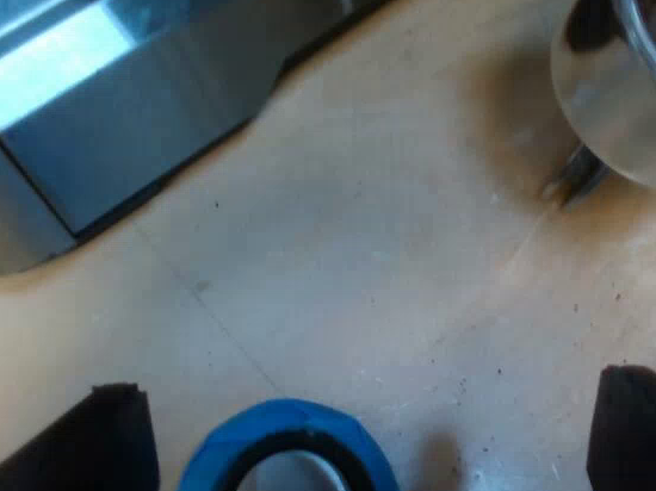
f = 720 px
[request] Which is nearer to the camera, would you say: the blue tamper at x=290, y=490 or the espresso machine at x=116, y=97?
[reply] the blue tamper
[request] What's the spatial distance between the blue tamper at x=290, y=490 and the metal holder at x=653, y=73 (inches)? Round it.
[reply] ~4 inches
[request] Estimate the true distance between point x=424, y=349 and the espresso machine at x=116, y=97. In inches, please. Round it.
[reply] ~4 inches
[request] Length of the straight line joining point x=475, y=17 and point x=12, y=478 (inches)? Round it.
[reply] ~7 inches
